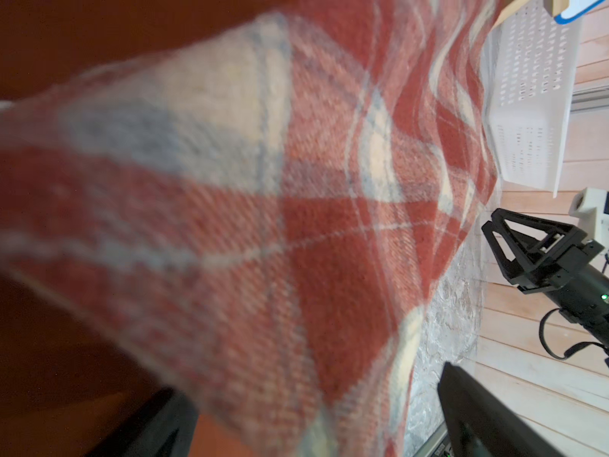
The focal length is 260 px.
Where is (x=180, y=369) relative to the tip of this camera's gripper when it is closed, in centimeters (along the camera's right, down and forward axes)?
(-4.2, -1.3, -1.7)

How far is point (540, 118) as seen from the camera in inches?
14.18

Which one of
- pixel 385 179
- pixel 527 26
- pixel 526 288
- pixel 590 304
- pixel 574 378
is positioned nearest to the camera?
pixel 385 179

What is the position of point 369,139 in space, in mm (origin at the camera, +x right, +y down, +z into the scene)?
(26, -32, 98)

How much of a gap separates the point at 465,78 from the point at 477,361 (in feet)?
2.265

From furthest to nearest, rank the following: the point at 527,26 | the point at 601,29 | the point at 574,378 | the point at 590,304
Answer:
the point at 574,378, the point at 601,29, the point at 527,26, the point at 590,304

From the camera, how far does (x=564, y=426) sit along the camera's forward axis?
518 mm

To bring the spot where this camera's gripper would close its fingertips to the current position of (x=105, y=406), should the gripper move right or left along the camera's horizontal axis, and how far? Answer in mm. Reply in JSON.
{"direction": "left", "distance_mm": 68}

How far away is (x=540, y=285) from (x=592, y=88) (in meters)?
0.613

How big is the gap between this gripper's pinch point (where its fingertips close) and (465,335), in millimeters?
504

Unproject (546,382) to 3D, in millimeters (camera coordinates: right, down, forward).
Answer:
(561, 334, 549)

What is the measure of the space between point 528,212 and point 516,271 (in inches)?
16.89

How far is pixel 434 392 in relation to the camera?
1.177 ft

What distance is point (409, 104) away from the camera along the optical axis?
5.09 inches

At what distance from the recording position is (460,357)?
1.514 feet

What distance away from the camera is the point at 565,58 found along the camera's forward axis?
33.2 centimetres

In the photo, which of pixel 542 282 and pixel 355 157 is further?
pixel 542 282

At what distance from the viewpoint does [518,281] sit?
0.999ft

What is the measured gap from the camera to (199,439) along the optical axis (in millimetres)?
103

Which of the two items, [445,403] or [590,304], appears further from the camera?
[590,304]

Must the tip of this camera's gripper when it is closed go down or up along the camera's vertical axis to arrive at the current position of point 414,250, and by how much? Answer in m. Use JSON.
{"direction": "up", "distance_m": 0.041}

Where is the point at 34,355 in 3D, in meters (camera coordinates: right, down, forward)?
(-0.071, 0.032, 0.072)

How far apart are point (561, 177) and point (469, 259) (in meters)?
0.422

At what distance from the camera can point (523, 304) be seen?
1.964 ft

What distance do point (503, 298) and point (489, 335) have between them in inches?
3.83

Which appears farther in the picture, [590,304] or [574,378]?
[574,378]

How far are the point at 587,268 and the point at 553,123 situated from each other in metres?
0.210
